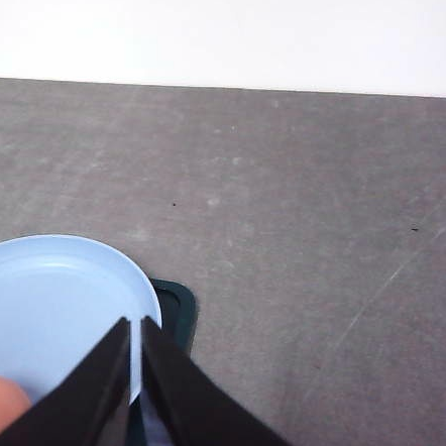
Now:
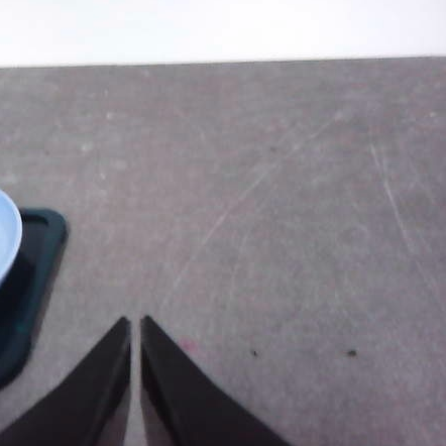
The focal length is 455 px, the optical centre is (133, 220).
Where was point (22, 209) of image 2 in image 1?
[155, 282]
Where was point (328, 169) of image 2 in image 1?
out of view
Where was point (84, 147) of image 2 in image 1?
[211, 202]
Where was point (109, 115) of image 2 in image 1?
[236, 160]
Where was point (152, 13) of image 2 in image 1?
[290, 40]
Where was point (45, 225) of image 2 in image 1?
[177, 303]
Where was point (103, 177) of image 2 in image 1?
[230, 244]
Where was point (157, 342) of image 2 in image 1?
on the gripper
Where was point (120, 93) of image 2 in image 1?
[247, 130]
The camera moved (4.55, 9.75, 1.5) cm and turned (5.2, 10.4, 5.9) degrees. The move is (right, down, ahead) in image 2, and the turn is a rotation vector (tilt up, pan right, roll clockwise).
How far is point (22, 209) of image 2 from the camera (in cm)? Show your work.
Match in image 1: (155, 282)
Lens distortion: small
Without the rotation = (155, 282) rotated by (-5.2, -10.4, -5.9) degrees = (80, 327)
Parallax in y = 327 - 209 = 118 px
Pixels from centre = 327 - 220 = 107 px
Depth = (focal length * move down - pixels from centre * move ahead) / parallax = (455 * 9.75 - 107 * 1.5) / 118 = (4436.25 - 160.5) / 118 = 4275.75 / 118 = 36.2 cm
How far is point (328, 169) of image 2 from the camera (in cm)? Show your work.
Match in image 1: out of view, so can't triangulate
Estimated depth: about 41.9 cm
